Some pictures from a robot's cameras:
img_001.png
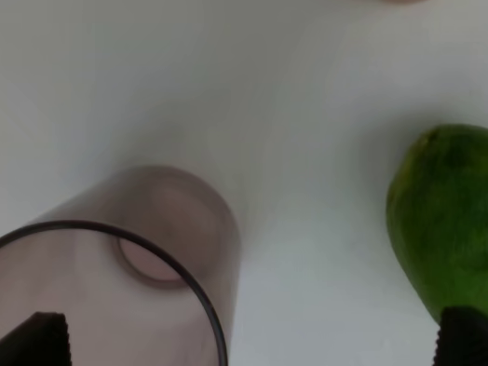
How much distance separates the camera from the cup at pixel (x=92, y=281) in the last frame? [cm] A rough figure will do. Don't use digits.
twenty-two centimetres

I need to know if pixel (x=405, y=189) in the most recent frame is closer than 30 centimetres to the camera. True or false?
true

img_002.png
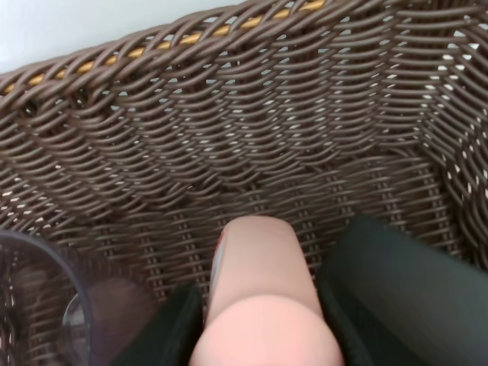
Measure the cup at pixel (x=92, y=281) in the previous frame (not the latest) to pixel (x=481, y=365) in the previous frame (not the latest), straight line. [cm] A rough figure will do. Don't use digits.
sixteen centimetres

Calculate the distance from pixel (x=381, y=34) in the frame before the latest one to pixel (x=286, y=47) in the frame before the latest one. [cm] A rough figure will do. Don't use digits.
three centimetres

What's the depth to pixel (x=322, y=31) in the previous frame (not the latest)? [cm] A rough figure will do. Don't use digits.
twenty-one centimetres

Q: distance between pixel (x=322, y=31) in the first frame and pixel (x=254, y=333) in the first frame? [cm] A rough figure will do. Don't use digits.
twelve centimetres

